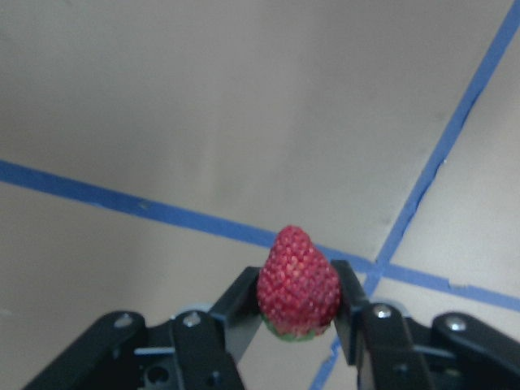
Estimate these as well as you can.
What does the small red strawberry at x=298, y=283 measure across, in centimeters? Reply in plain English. My estimate is 3 centimeters.
